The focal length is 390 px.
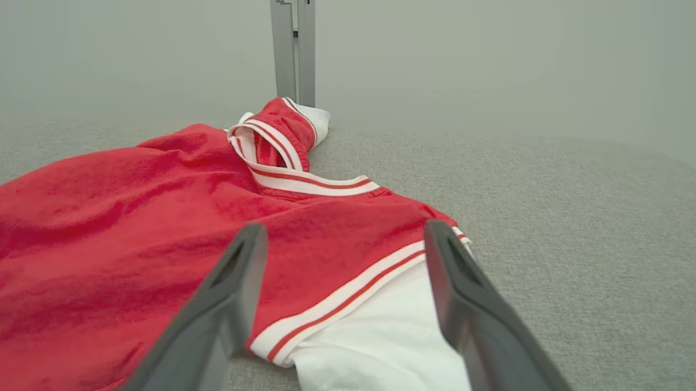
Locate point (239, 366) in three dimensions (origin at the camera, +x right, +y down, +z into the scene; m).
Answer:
(-0.057, 0.089, 0.200)

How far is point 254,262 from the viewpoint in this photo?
94 millimetres

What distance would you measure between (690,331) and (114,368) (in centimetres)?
32.4

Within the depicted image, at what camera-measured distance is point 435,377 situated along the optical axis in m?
0.193

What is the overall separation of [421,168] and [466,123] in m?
0.448

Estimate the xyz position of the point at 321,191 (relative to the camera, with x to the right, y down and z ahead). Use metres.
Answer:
(-0.020, -0.002, 0.285)

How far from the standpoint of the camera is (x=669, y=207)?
0.355 m

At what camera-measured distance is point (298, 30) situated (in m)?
0.718

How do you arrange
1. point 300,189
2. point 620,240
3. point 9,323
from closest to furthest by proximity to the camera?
1. point 9,323
2. point 300,189
3. point 620,240

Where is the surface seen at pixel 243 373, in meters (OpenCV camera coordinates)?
(-0.054, 0.092, 0.198)

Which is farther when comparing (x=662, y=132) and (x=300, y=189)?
(x=662, y=132)

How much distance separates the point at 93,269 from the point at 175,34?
648 mm

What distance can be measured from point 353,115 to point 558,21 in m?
0.386

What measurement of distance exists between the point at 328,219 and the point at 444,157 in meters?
0.205

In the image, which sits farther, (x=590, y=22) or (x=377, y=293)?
(x=590, y=22)

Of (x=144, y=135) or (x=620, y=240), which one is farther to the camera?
(x=144, y=135)

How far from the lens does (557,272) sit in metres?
0.270

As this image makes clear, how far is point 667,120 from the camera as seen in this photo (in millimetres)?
746

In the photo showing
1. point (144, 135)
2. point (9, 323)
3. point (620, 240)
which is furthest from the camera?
point (144, 135)

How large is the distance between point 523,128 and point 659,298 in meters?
0.573

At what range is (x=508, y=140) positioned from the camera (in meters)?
0.465

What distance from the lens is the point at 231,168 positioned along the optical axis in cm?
31.9

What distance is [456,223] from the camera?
30.9 cm
